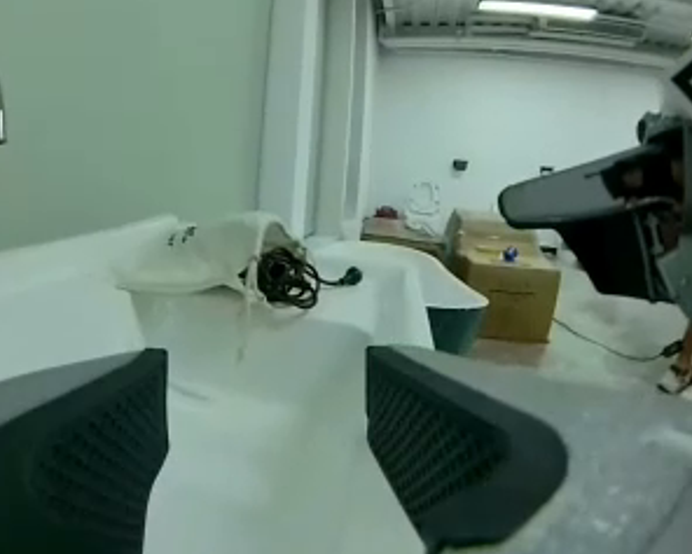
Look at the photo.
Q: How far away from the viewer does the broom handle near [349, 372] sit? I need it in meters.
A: I'd need a view that shows the broom handle, and this one doesn't.
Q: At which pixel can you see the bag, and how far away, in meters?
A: [209, 260], 0.45 m
